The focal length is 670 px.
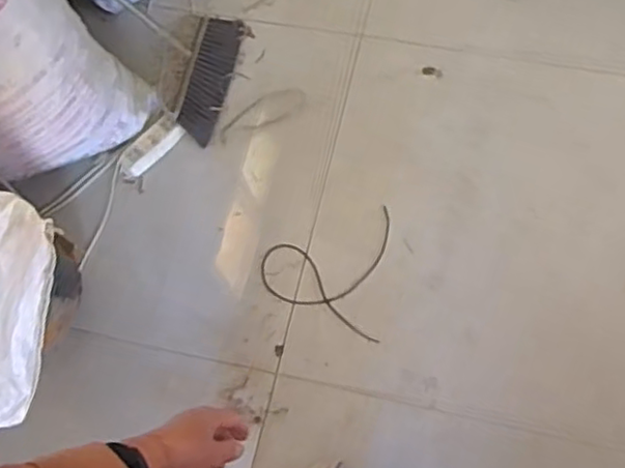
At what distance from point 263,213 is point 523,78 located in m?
0.67

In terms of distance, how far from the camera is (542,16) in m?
1.60

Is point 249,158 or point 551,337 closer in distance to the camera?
point 551,337

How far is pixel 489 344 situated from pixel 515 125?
1.662ft

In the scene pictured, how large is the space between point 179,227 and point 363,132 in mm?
474

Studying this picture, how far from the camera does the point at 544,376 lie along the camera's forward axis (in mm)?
1356

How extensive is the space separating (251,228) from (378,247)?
0.939 feet

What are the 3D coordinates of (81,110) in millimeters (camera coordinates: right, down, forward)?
(-476, -254, 1430)

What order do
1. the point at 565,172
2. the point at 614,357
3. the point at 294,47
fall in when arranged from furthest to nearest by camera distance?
the point at 294,47 → the point at 565,172 → the point at 614,357

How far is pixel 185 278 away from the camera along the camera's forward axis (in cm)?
151.8

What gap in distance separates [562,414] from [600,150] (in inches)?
23.05

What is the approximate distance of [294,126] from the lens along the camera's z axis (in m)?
1.60

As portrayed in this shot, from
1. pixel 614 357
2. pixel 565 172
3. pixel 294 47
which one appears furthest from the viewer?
pixel 294 47

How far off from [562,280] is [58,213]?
111.5 centimetres

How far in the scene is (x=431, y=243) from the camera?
1.42 metres

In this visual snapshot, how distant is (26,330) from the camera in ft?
3.24

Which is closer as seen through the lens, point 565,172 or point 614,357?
point 614,357

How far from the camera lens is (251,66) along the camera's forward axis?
1.65 meters

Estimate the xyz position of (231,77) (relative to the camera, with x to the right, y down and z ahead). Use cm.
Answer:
(-19.0, -37.1, 163.7)

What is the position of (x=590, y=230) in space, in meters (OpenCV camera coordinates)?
(0.608, -0.007, 1.452)

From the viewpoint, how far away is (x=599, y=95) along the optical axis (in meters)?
1.50

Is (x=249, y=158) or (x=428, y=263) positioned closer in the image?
(x=428, y=263)

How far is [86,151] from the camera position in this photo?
1507 mm
